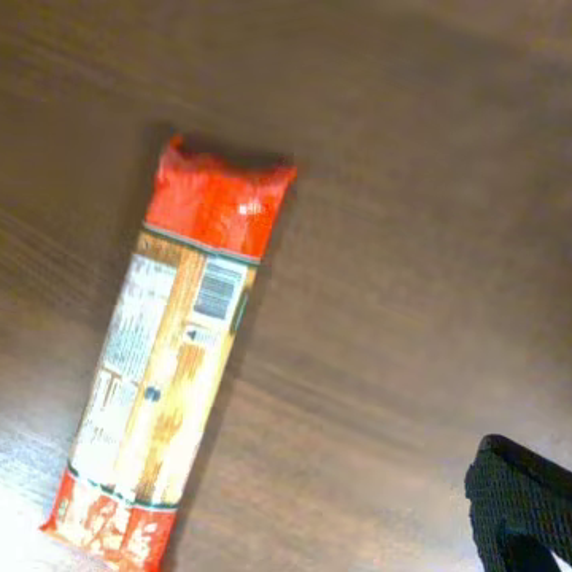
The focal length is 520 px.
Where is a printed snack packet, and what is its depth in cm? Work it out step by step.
Position in the image: (215, 204)
Edge pixels: (109, 334), (221, 373)
Apparent size = sqrt((221 - 109)^2 + (373 - 334)^2) = 119 px
Physical size ≈ 8.1 cm
Depth = focal length * physical size / apparent size = 520 * 8.1 / 119 = 35.4 cm
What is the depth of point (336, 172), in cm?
34.4
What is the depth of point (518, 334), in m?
0.327
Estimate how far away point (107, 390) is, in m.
0.352
